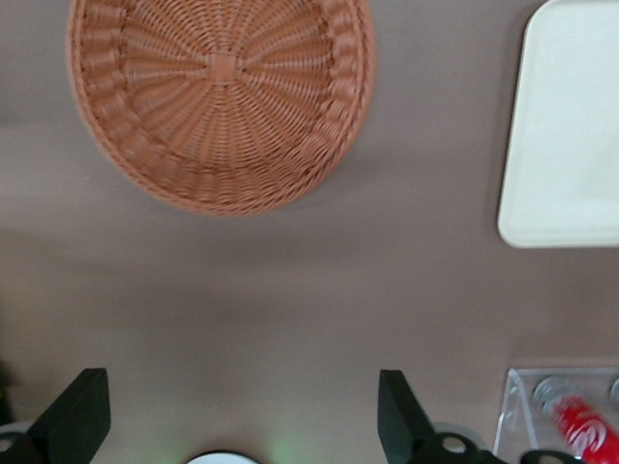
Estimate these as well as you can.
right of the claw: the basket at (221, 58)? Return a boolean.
False

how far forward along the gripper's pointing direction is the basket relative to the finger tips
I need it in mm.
345

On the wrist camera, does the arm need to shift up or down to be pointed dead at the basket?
up

